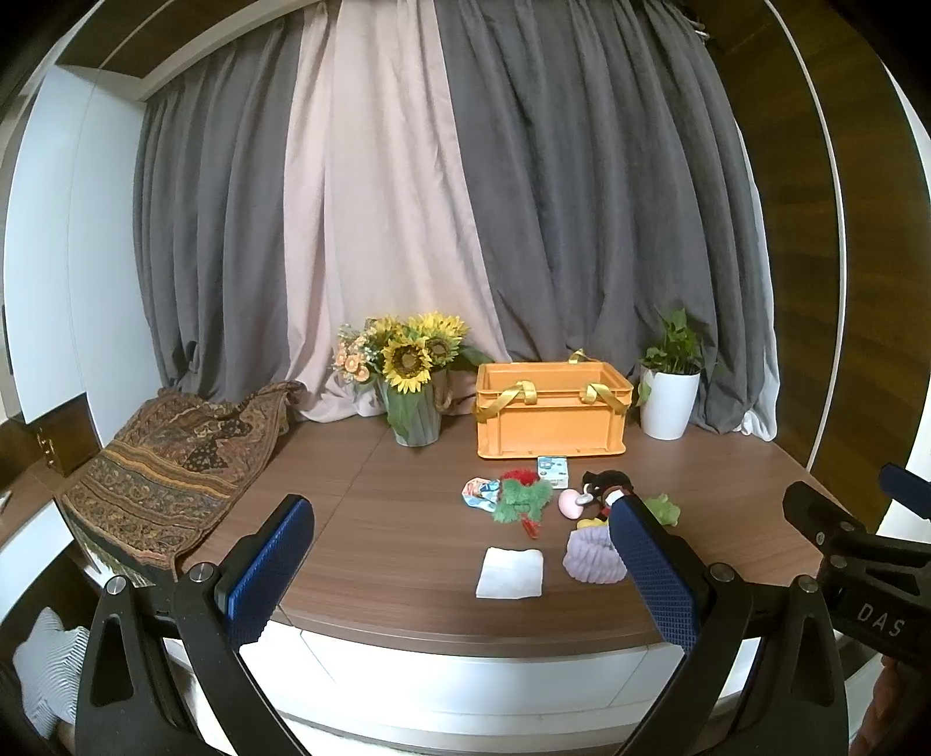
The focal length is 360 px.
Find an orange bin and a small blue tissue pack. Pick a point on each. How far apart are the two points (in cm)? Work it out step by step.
Orange bin: pixel (531, 407), depth ≈ 61.8 cm
Small blue tissue pack: pixel (551, 468), depth ≈ 57.7 cm
Gap in the image plane ≈ 10.4 cm
Depth gap = 61.8 - 57.7 = 4.1 cm
Total distance = sqrt(gap in the image plane^2 + depth gap^2) = sqrt(10.4^2 + 4.1^2) = 11.2 cm
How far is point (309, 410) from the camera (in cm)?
88.2
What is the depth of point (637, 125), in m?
0.570
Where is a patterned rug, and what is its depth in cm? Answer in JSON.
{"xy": [163, 484], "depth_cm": 53.6}
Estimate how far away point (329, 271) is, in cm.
76.1
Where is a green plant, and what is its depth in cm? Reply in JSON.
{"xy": [677, 355], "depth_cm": 62.8}
